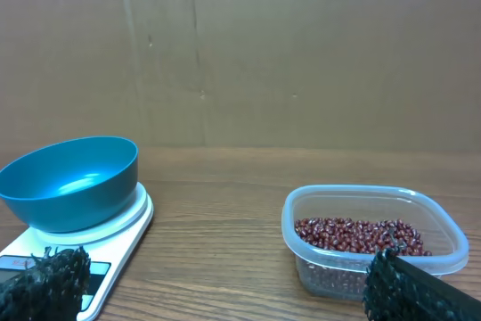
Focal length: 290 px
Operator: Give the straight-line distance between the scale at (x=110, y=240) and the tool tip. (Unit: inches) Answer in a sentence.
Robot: From the fingertips, the distance to the scale at (x=110, y=240) comes to 11.7in.
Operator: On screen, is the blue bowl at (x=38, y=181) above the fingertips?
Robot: Yes.
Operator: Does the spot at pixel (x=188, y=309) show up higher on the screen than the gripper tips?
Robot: No.
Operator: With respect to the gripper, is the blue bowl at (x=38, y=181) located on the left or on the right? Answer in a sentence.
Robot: For alignment with the blue bowl at (x=38, y=181), the direction of travel is left.
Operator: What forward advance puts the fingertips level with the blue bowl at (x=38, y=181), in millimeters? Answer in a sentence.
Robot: Ignoring sideways offset, the blue bowl at (x=38, y=181) is ahead of the fingertips along the tool axis by 276mm.
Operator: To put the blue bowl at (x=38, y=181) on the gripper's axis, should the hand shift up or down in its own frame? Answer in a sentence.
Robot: In the gripper's own frame, the vertical direction toward the blue bowl at (x=38, y=181) is down.
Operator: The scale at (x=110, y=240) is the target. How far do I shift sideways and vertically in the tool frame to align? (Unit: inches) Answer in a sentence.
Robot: In the gripper's own frame, pointing the fingers straight at the scale at (x=110, y=240) calls for a shift of 5.8in left and 6.3in down.
